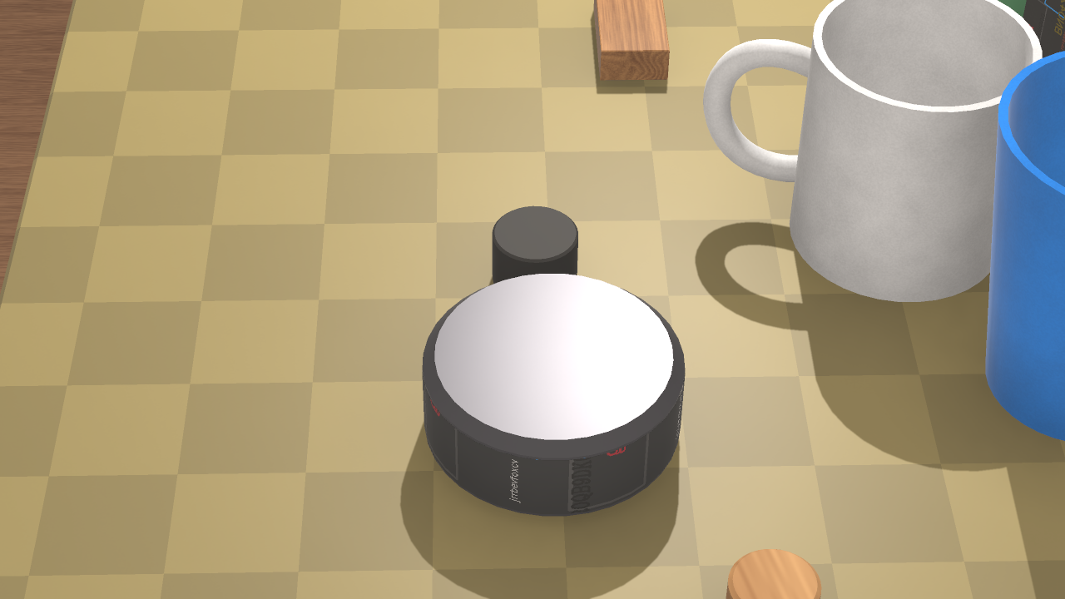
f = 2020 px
estimated 3D distance, the mug at (883,157) to the block at (631,39)	16.4 centimeters
camera-to-point (2,190) distance	211.6 centimeters
depth to the mug at (883,157)	68.0 centimeters
nearer item, point (1019,2) vs the can at (552,394)	The can at (552,394)
